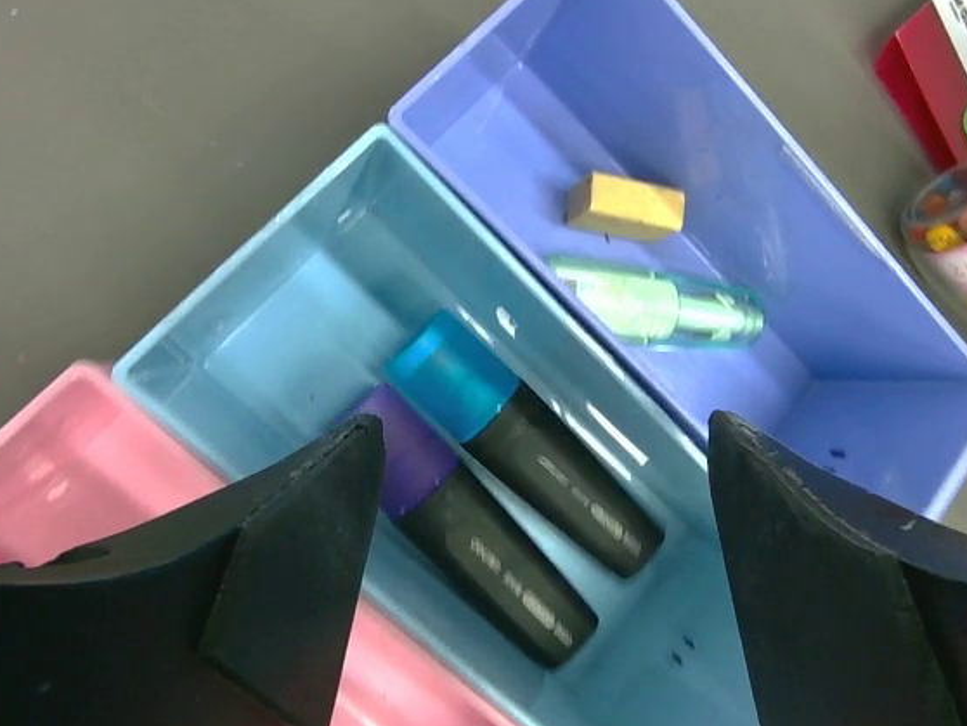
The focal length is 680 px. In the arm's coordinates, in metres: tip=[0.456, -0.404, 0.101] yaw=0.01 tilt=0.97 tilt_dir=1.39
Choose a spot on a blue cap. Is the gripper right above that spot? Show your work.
Blue cap: at (446, 371)
Going straight down, the gripper lands at: (495, 419)
Error right in the picture ≈ -0.015 m
Error up in the picture ≈ 0.014 m
Picture right, in the arm's axes = (cos(yaw), sin(yaw)) = (cos(0.01), sin(0.01)) = (1.000, 0.010)
Picture up, in the arm's axes = (-sin(yaw), cos(yaw)) = (-0.010, 1.000)
Move = error right × picture right + error up × picture up = -0.015 × (1.000, 0.010) + 0.014 × (-0.010, 1.000) = (-0.015, 0.014) m
New position = tip + move = (0.456, -0.404) + (-0.015, 0.014) = (0.441, -0.390) m
Distance to move = √((-0.015)² + 0.014²) = 0.021 m
Lined up (within 0.02 m)? 0.021 ≥ 0.02, so no
